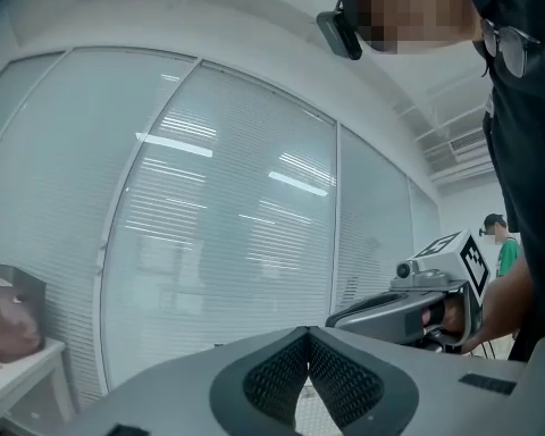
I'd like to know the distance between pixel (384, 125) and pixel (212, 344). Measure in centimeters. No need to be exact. Around 245 cm.
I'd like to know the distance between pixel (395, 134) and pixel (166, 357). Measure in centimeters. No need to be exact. Around 276 cm.
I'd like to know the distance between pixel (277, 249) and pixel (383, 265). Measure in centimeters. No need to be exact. Around 86 cm.
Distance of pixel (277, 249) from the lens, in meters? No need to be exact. The camera is 0.83 m from pixel (277, 249).
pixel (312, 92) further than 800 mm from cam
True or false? True.
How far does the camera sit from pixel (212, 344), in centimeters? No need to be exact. About 62 cm.
